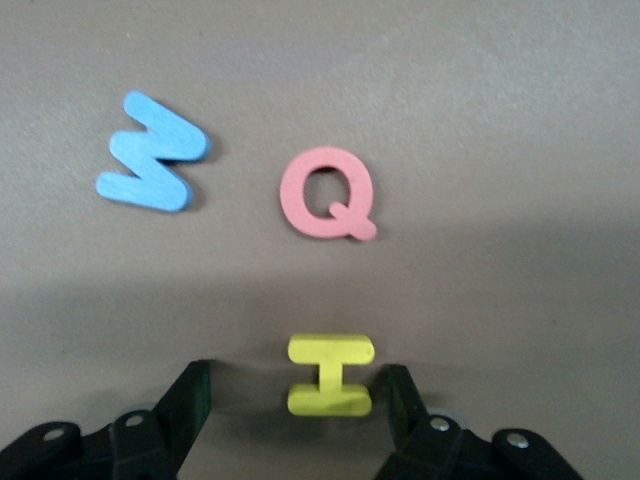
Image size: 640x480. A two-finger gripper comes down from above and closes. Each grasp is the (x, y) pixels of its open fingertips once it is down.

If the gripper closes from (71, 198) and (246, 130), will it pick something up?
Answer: Yes

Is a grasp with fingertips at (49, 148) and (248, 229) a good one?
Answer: Yes

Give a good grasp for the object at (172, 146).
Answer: [[112, 244], [204, 79]]

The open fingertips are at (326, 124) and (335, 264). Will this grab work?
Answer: Yes

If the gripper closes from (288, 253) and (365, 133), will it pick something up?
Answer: Yes

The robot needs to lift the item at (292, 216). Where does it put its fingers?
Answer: [[267, 212], [385, 177]]

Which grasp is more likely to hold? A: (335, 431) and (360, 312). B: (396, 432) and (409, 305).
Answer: A

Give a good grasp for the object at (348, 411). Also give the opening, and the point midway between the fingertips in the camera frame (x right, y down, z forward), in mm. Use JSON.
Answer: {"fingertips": [[260, 370], [398, 371]], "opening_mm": 53, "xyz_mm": [3, 48, 147]}

